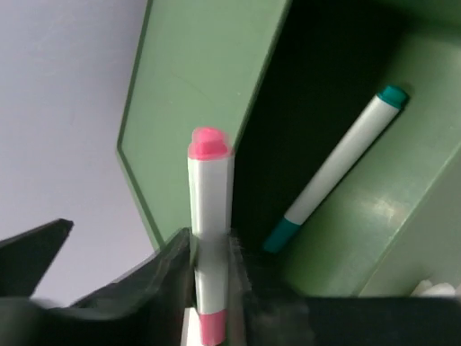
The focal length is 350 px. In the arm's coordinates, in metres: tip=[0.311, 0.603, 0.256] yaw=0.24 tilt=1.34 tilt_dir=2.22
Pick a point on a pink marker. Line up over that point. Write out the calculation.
Pink marker: pixel (210, 193)
Spot straight below the gripper: (349, 243)
Offset right in the picture ≈ 0.027 m (as if seen from straight overhead; perspective puts the point's pixel left of the landing spot)
Offset up in the picture ≈ 0.011 m
Picture right, in the arm's axes = (cos(yaw), sin(yaw)) = (cos(0.24), sin(0.24)) = (0.971, 0.238)
Picture up, in the arm's axes = (-sin(yaw), cos(yaw)) = (-0.238, 0.971)
Move = offset right · picture right + offset up · picture up = 0.027 · (0.971, 0.238) + 0.011 · (-0.238, 0.971) = (0.024, 0.017) m
Goal = tip + move = (0.311, 0.603) + (0.024, 0.017) = (0.335, 0.620) m
Distance to move = √(0.024² + 0.017²) = 0.029 m
Lined up before moving (within 0.02 m)? 0.029 ≥ 0.02, so no
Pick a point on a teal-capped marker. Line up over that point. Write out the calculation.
Teal-capped marker: pixel (335, 171)
Spot straight below the gripper: (349, 243)
Offset right in the picture ≈ 0.006 m (as if seen from straight overhead; perspective puts the point's pixel left of the landing spot)
Offset up in the picture ≈ 0.037 m
Picture right, in the arm's axes = (cos(yaw), sin(yaw)) = (cos(0.24), sin(0.24)) = (0.971, 0.238)
Picture up, in the arm's axes = (-sin(yaw), cos(yaw)) = (-0.238, 0.971)
Move = offset right · picture right + offset up · picture up = 0.006 · (0.971, 0.238) + 0.037 · (-0.238, 0.971) = (-0.003, 0.037) m
Goal = tip + move = (0.311, 0.603) + (-0.003, 0.037) = (0.308, 0.640) m
Distance to move = √((-0.003)² + 0.037²) = 0.037 m
Lined up before moving (within 0.02 m)? 0.037 ≥ 0.02, so no
